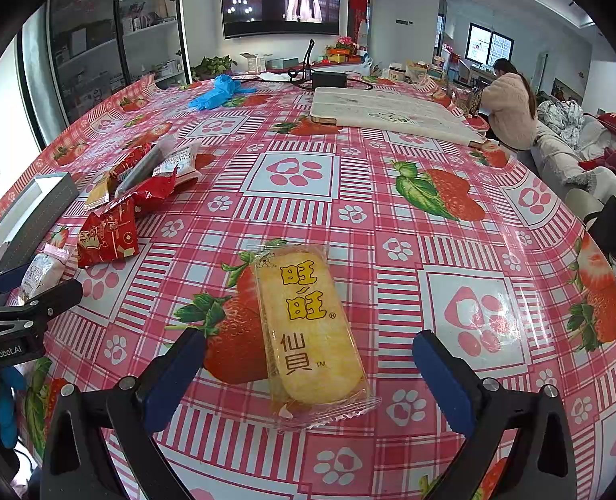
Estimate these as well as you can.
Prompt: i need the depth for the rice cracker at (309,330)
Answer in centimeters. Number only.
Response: 10.0

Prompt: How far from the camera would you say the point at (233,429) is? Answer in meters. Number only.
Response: 0.082

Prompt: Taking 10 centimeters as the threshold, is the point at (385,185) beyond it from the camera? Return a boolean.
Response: true

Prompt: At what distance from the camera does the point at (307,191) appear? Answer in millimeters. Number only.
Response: 183

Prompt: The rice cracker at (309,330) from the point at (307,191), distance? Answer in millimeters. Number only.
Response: 114

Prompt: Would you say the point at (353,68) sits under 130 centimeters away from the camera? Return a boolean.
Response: false

